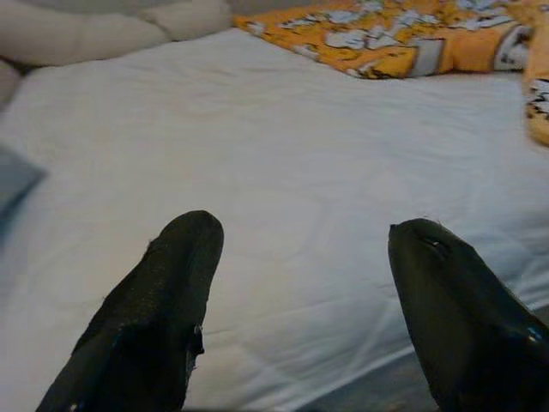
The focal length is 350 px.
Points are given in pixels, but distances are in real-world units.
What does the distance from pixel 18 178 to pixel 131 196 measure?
6.14 inches

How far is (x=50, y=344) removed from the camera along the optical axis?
0.32 meters

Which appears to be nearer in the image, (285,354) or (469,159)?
(285,354)

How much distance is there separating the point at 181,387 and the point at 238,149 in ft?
1.66

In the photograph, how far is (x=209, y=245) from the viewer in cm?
9.1

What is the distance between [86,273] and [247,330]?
0.18 metres

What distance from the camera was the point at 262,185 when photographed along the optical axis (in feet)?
1.56

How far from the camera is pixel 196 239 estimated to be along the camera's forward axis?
83 mm

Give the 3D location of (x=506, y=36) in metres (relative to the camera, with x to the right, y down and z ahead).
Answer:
(0.424, -0.322, 0.652)

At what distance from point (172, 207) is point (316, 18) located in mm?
992

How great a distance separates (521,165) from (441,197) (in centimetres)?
13.2

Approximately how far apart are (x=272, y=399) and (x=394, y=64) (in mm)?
657

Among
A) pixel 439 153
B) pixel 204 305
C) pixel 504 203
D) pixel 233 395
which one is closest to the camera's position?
pixel 204 305

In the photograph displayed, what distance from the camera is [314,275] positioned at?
0.36 metres

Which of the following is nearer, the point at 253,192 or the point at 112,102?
the point at 253,192

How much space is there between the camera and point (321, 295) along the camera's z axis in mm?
350

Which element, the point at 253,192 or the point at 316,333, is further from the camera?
the point at 253,192

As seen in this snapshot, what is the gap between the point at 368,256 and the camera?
379 mm

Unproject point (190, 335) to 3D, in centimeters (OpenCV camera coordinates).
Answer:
(-1.8, 2.6, 7.2)

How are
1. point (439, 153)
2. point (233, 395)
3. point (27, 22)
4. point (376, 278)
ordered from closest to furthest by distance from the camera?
1. point (233, 395)
2. point (376, 278)
3. point (439, 153)
4. point (27, 22)

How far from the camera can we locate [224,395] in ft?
1.01

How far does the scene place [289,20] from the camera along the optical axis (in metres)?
1.18

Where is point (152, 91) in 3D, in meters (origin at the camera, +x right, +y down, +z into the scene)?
(-0.293, -0.276, 0.820)
